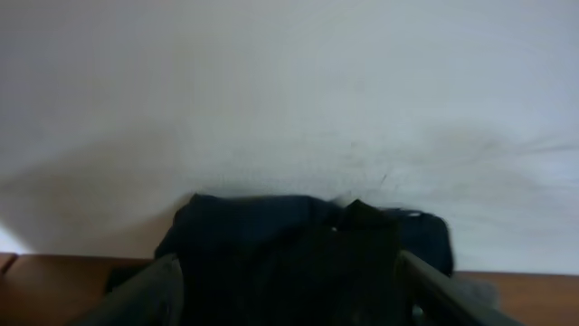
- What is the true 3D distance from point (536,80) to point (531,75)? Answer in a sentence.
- The estimated distance from point (531,75) to point (536,80) is 6 millimetres.
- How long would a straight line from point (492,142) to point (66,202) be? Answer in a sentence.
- From point (492,142) to point (66,202) it is 380 millimetres.
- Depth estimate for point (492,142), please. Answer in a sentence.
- Measured from the camera, point (492,142) is 206 millimetres away.
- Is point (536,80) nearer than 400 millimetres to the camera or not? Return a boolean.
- true
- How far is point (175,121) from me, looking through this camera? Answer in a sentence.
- Point (175,121) lies at roughly 213 millimetres from the camera.
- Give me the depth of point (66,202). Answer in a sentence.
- The depth of point (66,202) is 291 millimetres.
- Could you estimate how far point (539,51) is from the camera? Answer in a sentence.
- Point (539,51) sits 163 millimetres from the camera.
